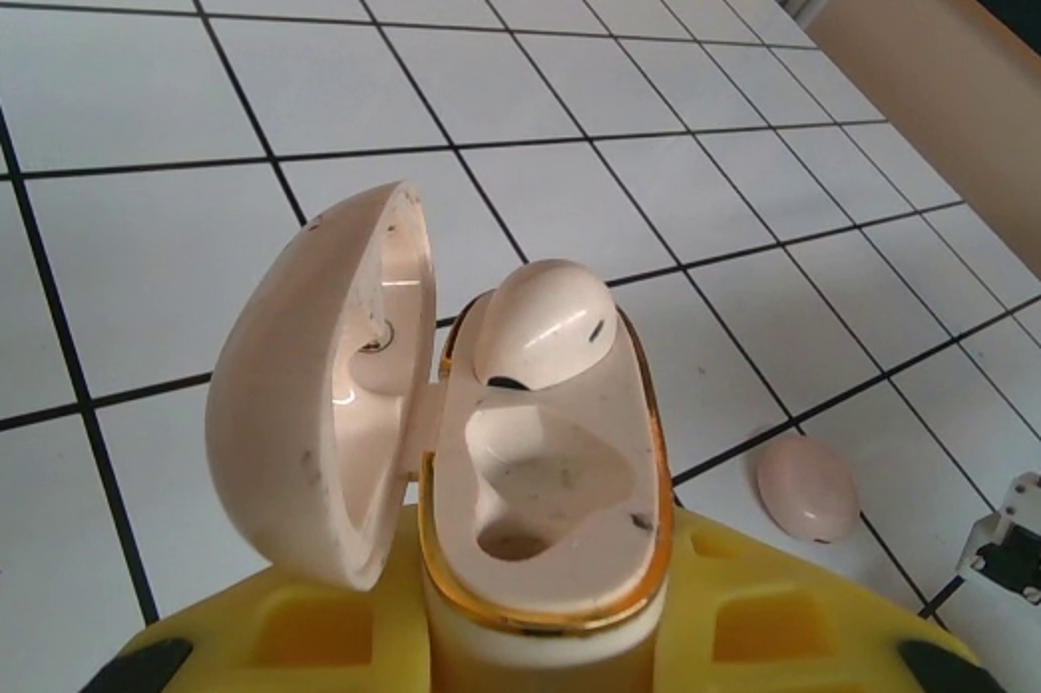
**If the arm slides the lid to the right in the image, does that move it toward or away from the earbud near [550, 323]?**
toward

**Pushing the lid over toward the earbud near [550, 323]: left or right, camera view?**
right

